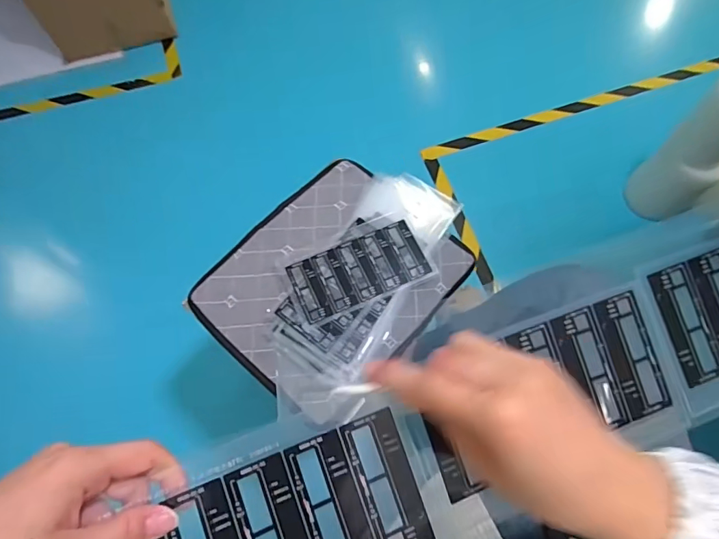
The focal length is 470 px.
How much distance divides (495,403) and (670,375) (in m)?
0.208

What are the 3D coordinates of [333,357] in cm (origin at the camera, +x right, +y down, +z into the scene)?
(-3.3, 11.1, 58.9)

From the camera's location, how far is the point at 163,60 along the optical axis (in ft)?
4.532

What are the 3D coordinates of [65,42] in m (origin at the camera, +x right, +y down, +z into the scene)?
(-0.812, -0.628, 1.294)

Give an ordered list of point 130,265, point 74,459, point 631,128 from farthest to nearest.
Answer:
point 130,265 > point 631,128 > point 74,459

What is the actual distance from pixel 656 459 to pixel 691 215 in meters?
1.038

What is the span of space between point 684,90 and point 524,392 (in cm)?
104.3

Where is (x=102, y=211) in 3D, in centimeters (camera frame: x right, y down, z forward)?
(-88.1, -19.8, 160.4)

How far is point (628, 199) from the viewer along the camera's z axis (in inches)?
45.12

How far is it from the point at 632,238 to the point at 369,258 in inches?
33.62

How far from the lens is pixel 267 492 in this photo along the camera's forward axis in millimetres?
277

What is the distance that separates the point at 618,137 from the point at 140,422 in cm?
172.4

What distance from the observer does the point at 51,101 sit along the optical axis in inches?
51.08

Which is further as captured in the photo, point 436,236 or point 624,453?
point 436,236

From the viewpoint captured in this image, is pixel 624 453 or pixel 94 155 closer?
pixel 624 453

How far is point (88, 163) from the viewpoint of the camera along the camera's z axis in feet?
5.026

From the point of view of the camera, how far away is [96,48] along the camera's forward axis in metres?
1.324

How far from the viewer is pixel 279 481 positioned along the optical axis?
0.917 feet

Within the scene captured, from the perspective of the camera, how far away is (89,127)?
1.423 metres

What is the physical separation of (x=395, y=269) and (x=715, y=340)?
360 mm

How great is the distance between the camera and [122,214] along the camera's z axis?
1.625m

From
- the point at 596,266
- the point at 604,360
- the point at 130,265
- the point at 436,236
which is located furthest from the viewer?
the point at 130,265

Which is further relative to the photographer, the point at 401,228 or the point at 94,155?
the point at 94,155
